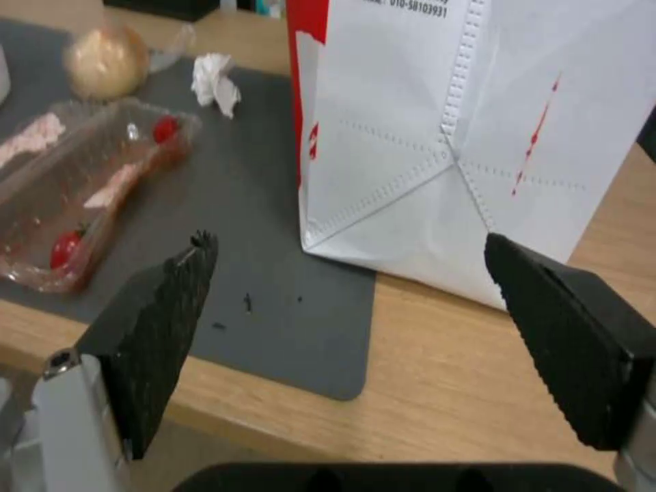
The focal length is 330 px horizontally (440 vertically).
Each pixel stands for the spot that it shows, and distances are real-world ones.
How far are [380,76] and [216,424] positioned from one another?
0.644 feet

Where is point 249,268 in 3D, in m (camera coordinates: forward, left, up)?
(0.277, 0.067, -0.013)

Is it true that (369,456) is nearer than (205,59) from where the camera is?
Yes

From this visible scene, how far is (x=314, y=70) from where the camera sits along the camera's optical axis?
9.10 inches

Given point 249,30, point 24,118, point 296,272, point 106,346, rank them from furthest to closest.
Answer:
point 249,30 > point 24,118 > point 296,272 > point 106,346

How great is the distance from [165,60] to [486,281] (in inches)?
19.29

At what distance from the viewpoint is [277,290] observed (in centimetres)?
26.8

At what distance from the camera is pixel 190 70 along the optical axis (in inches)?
19.43

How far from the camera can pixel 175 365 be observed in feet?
0.30

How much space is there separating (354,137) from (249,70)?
0.34m

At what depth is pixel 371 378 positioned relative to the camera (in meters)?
0.23

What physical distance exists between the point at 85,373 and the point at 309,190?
21.3 cm

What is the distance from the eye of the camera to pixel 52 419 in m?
0.06

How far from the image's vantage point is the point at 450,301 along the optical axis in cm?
28.1

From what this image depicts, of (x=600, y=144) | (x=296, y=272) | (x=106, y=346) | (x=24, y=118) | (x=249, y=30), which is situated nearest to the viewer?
(x=106, y=346)

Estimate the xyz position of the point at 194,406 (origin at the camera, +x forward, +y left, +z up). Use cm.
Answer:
(20.9, 8.5, -7.5)

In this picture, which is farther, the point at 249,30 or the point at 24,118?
the point at 249,30

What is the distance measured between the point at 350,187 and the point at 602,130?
15.7 centimetres

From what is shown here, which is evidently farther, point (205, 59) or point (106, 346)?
point (205, 59)

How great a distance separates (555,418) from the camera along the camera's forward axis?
22.9 cm

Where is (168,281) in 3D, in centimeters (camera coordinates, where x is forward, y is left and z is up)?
(9.0, 4.4, -0.7)

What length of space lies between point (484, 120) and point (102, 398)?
0.21m

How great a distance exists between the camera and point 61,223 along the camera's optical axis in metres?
0.28
